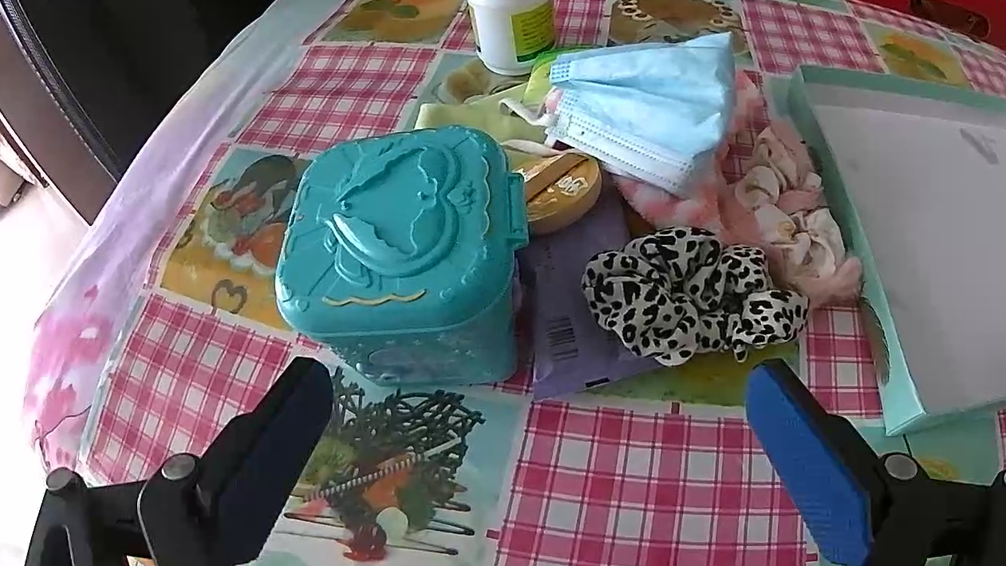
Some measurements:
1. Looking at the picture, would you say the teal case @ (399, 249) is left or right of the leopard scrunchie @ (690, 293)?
Left
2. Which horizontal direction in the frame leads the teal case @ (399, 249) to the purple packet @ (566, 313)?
Right
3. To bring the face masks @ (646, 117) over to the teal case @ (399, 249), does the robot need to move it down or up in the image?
Down
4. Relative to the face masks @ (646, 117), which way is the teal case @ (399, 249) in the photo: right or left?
Left
